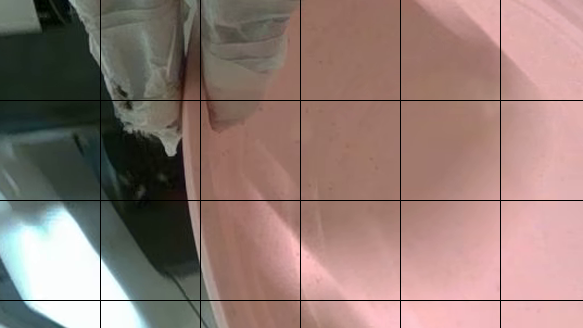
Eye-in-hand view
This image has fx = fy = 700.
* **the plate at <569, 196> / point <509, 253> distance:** 3 centimeters
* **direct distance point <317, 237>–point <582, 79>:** 11 centimeters
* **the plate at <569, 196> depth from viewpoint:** 22 centimeters
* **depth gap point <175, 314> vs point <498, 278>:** 30 centimeters
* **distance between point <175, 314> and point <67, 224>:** 10 centimeters
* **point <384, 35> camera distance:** 21 centimeters
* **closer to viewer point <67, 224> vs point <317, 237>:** Point <317, 237>
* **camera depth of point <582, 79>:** 23 centimeters
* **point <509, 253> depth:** 20 centimeters
